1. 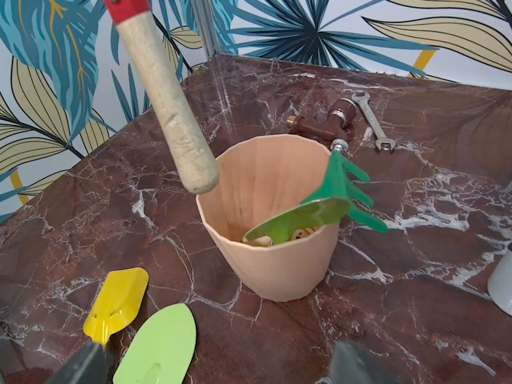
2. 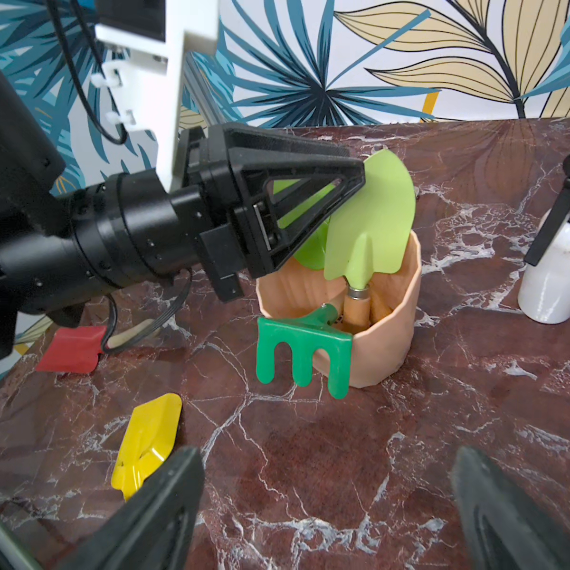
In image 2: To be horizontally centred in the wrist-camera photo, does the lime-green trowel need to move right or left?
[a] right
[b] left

b

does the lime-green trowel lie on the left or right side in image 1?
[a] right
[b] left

b

